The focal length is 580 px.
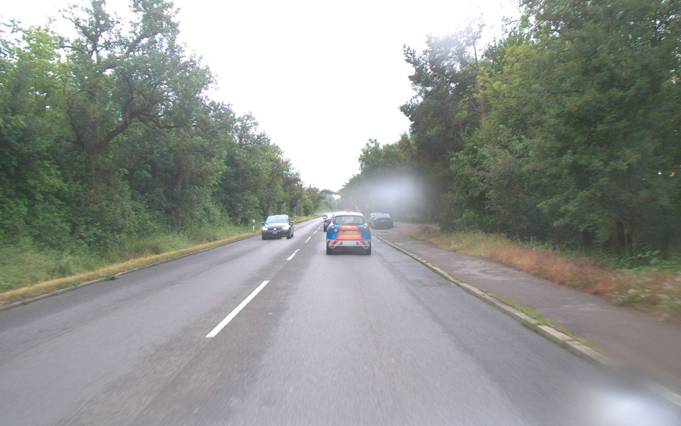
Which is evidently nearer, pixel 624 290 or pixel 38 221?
pixel 624 290

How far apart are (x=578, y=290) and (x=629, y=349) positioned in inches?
176

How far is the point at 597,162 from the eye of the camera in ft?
42.3

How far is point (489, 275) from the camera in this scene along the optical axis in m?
13.8

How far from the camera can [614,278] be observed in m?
10.1

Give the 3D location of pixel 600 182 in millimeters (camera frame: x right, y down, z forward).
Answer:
(5983, -672, 13327)

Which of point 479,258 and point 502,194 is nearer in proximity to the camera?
point 479,258

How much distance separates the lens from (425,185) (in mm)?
28925

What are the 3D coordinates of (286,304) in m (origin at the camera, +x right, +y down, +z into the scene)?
(-0.90, 1.45, 9.72)

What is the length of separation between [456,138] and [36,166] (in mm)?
19678

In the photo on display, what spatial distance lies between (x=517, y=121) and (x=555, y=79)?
11430 millimetres

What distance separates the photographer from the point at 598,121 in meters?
14.4

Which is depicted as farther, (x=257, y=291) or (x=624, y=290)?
(x=257, y=291)

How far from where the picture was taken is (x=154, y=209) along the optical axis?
32.6 meters

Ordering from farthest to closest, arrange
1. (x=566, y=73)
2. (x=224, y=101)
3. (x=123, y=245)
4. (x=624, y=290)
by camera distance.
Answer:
(x=224, y=101) > (x=123, y=245) > (x=566, y=73) > (x=624, y=290)

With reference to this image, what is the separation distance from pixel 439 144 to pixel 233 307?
958 inches

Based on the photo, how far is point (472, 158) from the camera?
2631 cm

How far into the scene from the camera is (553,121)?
1374 centimetres

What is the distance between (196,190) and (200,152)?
87.3 inches

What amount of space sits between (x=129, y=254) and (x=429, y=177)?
46.7 ft

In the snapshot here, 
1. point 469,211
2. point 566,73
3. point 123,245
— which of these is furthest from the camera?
point 469,211

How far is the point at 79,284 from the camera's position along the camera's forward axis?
1329 cm

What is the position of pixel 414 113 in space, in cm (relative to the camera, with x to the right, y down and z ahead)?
(370, -472, 2915)
